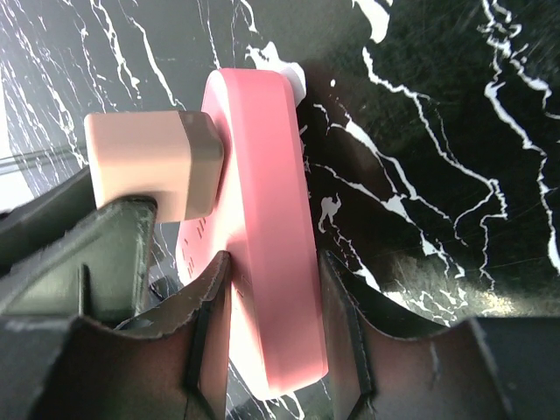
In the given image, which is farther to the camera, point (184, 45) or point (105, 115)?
point (184, 45)

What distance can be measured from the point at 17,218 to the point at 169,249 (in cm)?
17.1

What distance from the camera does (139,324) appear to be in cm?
7.4

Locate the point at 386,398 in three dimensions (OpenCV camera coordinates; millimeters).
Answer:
(19, 34, 62)

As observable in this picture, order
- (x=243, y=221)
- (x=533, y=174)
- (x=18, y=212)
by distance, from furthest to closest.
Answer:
(x=18, y=212), (x=243, y=221), (x=533, y=174)

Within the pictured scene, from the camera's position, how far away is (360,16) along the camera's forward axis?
0.387 ft

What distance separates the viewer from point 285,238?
0.130 meters

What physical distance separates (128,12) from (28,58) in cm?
30.1

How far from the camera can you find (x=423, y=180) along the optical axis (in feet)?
0.407

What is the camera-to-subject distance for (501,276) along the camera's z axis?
0.382 feet

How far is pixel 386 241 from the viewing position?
145 mm

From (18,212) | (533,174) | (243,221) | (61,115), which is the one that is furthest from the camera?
(61,115)

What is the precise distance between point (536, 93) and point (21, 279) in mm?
176

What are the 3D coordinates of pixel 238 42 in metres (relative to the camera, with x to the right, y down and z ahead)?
(-0.022, -0.082, 0.163)

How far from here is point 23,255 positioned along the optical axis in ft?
0.537

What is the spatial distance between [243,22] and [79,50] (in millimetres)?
227

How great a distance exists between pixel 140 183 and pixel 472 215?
11.5 cm

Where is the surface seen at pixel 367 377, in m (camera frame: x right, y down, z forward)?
(0.017, 0.032, 0.067)

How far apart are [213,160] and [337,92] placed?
0.056 meters

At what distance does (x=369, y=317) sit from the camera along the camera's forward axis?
7.8 centimetres

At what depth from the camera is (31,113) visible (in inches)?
20.32

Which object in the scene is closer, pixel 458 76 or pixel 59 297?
pixel 458 76
